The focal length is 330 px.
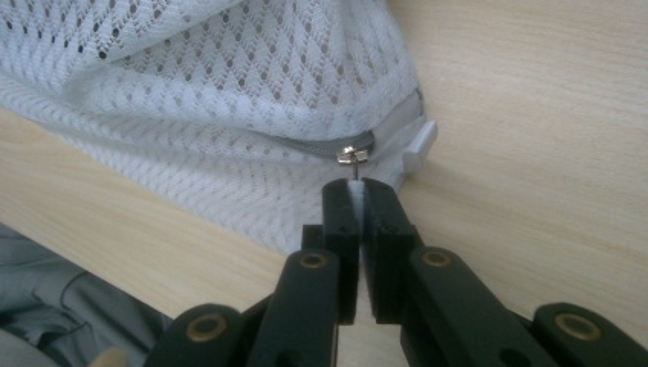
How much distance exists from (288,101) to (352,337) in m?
0.097

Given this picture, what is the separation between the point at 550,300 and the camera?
0.114 metres

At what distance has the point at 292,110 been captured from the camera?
0.125m

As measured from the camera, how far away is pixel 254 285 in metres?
0.149

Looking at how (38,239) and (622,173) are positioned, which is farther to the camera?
(38,239)

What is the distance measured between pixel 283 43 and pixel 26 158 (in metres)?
0.181

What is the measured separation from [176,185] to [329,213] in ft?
0.342

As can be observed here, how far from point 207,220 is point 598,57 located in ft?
0.544

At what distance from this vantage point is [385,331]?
131mm

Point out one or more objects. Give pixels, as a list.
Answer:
- white plastic tag (419, 146)
- small metal slider (352, 155)

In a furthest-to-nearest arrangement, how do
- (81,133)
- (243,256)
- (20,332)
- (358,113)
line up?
(20,332)
(81,133)
(243,256)
(358,113)

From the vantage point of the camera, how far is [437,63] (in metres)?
0.129

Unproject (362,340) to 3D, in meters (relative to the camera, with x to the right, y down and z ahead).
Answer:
(0.016, 0.063, 0.134)

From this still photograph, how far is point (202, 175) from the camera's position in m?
0.156

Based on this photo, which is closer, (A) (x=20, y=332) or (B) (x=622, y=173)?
(B) (x=622, y=173)

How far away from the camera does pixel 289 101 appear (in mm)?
125

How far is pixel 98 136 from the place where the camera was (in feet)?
0.554

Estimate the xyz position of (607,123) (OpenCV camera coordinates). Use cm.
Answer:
(9.5, -2.0, 11.1)
